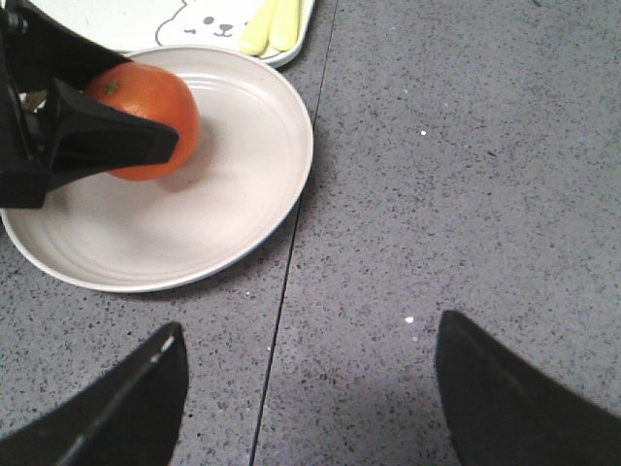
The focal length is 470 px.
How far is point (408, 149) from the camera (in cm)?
32.5
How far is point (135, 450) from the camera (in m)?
0.085
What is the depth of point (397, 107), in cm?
34.7
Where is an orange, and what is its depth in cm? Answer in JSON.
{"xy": [156, 111], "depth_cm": 27.8}
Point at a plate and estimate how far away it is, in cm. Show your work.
Pixel: (224, 223)
Endpoints: (80, 285), (270, 69)
Apparent span = sqrt((270 - 80)^2 + (285 - 69)^2) = 288 px
Real span ≈ 18.9 cm
Depth = focal length * real span / apparent span = 470 * 18.9 / 288 = 30.8 cm
